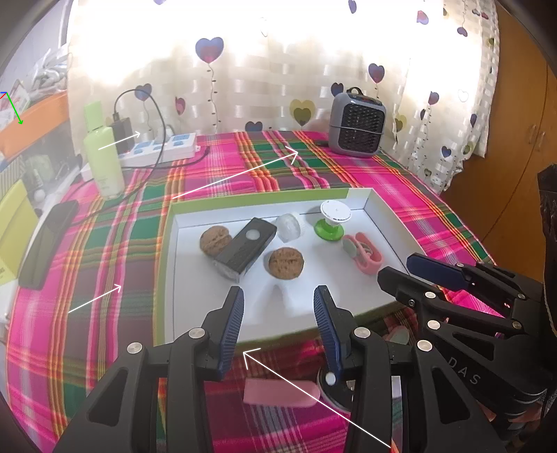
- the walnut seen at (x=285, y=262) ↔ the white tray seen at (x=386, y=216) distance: 5.5 inches
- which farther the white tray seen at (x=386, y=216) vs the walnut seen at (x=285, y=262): the white tray
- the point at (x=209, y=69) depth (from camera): 13.5 inches
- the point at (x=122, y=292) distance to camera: 6.3 inches
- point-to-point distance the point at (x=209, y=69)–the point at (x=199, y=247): 15.9 inches
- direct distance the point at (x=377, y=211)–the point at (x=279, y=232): 5.1 inches
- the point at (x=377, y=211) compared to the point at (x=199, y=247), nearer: the point at (x=199, y=247)
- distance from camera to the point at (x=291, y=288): 7.3 inches
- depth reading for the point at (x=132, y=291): 6.4 inches
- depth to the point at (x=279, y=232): 8.5 inches
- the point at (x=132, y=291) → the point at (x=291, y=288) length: 5.9 inches
